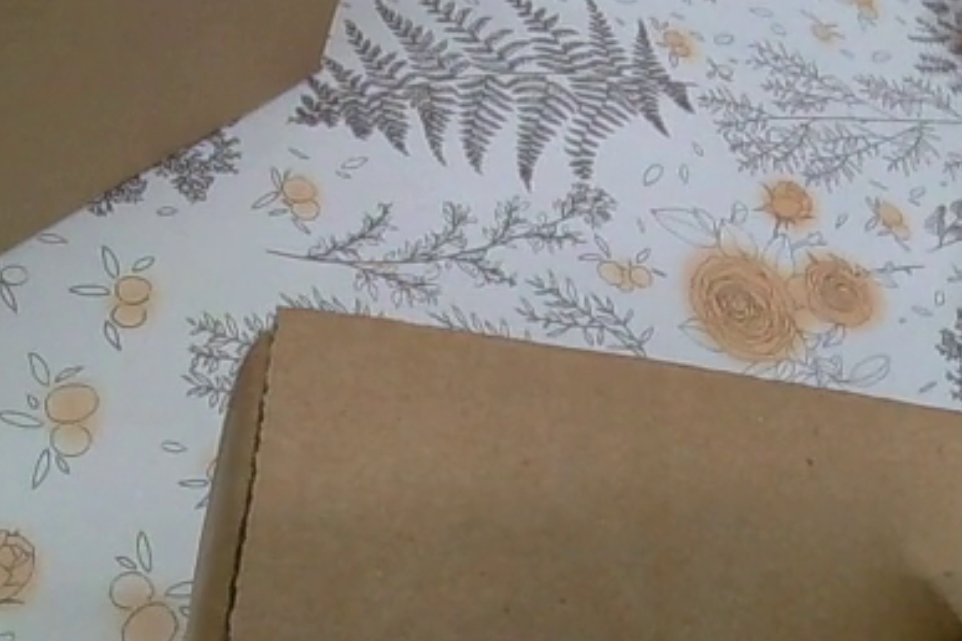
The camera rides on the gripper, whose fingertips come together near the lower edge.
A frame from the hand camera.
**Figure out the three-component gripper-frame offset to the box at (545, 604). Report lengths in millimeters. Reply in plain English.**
7mm to the right, 6mm up and 4mm back, relative to the hand.

